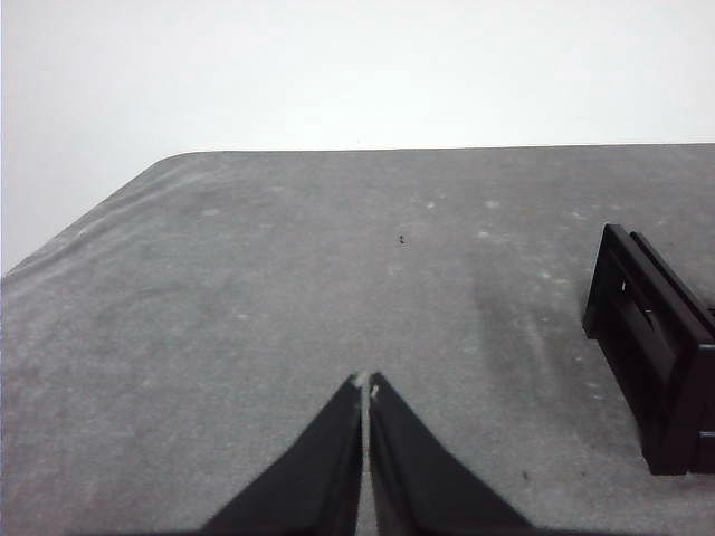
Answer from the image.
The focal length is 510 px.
(1) Distance between pixel (485,42) and pixel (503,140) please
[centimeters] A rough figure will do.
Solution: 13 centimeters
(2) how far away is pixel (399,48) from the camera in this shot
[centimeters] A rough figure will do.
Solution: 65 centimeters
(3) I'd like to know which is nearer the camera: pixel (283,385) or pixel (485,42).
Solution: pixel (283,385)
(4) Looking at this photo, what's the depth of pixel (34,34), in centimeters? A rough figure will do.
Solution: 68 centimeters
(5) Estimate the distance that separates pixel (590,158) and pixel (399,48). [centimeters] A rough figure will do.
Solution: 28 centimeters
(6) What's the distance to pixel (503,140) from the camera position, in centimeters? A rough figure will do.
Solution: 70 centimeters
